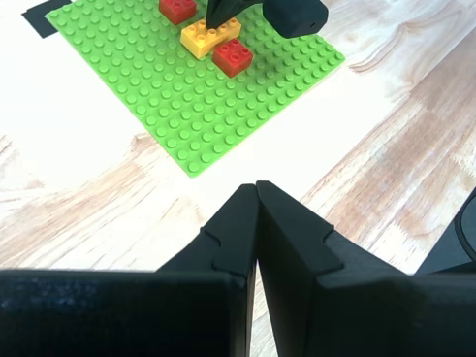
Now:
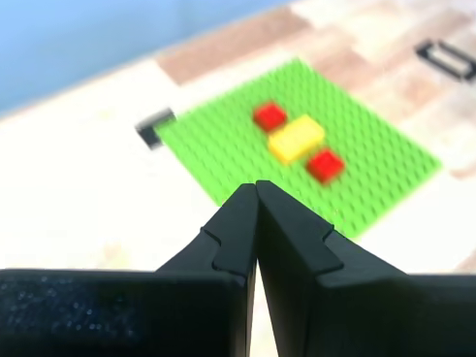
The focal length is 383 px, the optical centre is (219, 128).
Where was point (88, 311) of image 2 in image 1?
on the gripper
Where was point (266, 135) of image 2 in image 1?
[174, 26]
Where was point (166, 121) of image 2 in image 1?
[60, 9]
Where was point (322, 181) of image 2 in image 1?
[230, 74]
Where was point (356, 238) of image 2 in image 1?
[259, 128]
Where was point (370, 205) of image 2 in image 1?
[275, 96]
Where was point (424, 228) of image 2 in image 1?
[323, 118]
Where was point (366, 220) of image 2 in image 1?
[270, 110]
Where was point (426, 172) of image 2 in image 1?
[329, 67]
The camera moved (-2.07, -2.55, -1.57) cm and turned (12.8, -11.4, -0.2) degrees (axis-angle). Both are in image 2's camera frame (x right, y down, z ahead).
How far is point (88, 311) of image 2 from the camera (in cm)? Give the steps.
In image 1: it moves with the camera, so can't triangulate
Depth by eye ≈ 3.5 cm
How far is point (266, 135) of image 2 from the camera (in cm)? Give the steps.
In image 1: (174, 26)
Lens distortion: small
Without the rotation = (174, 26) rotated by (-12.8, 11.4, 0.2) degrees = (251, 114)
Parallax in y = 114 - 135 = -21 px
Pixels from centre = 114 - 128 = -14 px
Depth = (focal length * move down - pixels from centre * move ahead) / parallax = (383 * (-2.55) - (-14) * (-1.57)) / (-21) = (-976.65 - 21.98) / (-21) = -998.63 / (-21) = 47.6 cm
